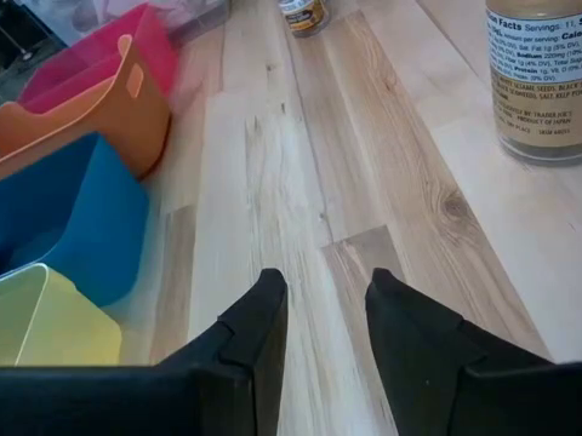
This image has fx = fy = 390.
| forward gap from the jaw tips along the gripper's pointing direction to the orange tray at x=119, y=109 | 23.6 cm. |
| Gripper-view vertical move to the orange tray at x=119, y=109 | Up. |
| lateral correction for the orange tray at x=119, y=109 | Left. |
